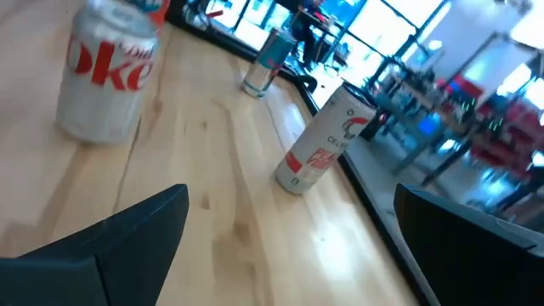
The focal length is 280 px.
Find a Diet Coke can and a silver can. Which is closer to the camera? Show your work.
Diet Coke can: at (114, 41), depth: about 21.2 cm
Silver can: at (280, 42), depth: about 52.0 cm
Comparison: 21.2 < 52.0
Closer to the camera: Diet Coke can
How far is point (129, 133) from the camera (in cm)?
31.0
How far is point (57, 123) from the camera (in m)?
0.268
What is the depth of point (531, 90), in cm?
310.1
